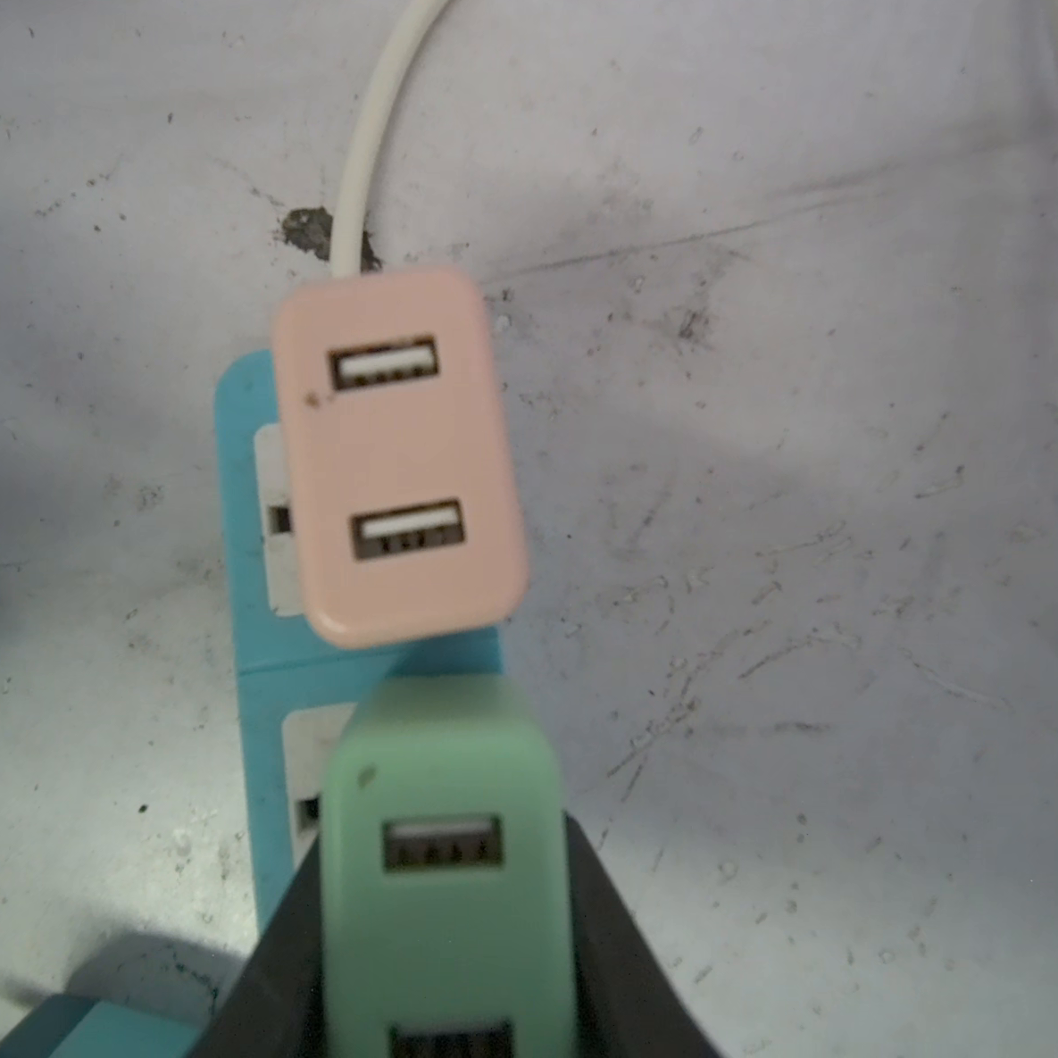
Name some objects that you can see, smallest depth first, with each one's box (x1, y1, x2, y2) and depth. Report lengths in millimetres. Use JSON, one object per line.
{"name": "pink usb charger", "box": [272, 268, 528, 648], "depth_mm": 66}
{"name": "blue power strip", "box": [215, 352, 502, 932], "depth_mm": 111}

